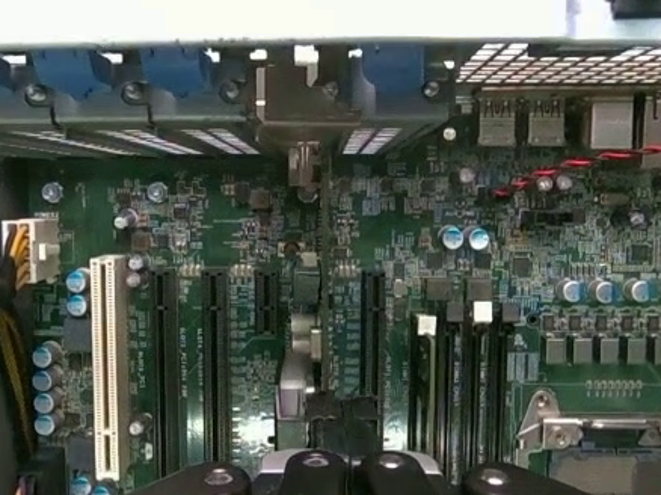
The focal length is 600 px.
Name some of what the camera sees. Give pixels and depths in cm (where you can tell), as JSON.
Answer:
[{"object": "blue latches", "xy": [153, 74], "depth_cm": 10.9}, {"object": "gpu", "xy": [320, 316]}]

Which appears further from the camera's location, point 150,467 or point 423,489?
point 150,467

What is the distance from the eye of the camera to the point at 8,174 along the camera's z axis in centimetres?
22.3

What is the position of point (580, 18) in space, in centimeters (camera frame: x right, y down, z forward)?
(3.4, -3.1, 8.1)

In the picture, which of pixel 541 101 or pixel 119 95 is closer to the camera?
pixel 119 95

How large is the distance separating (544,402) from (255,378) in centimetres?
11.4

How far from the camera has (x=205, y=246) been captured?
0.231 m

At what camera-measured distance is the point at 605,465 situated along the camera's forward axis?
23.7 centimetres

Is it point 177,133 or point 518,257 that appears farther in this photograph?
point 518,257

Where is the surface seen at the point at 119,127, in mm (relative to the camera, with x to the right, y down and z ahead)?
(-47, -27, 131)

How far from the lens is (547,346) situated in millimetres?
229

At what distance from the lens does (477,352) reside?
23.1 cm

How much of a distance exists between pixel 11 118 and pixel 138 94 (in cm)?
2.8

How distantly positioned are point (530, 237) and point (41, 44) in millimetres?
194

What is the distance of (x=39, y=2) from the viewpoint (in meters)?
0.078

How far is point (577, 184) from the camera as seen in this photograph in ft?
0.754

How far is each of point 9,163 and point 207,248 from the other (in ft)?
0.271

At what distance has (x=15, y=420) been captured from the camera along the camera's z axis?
0.748ft
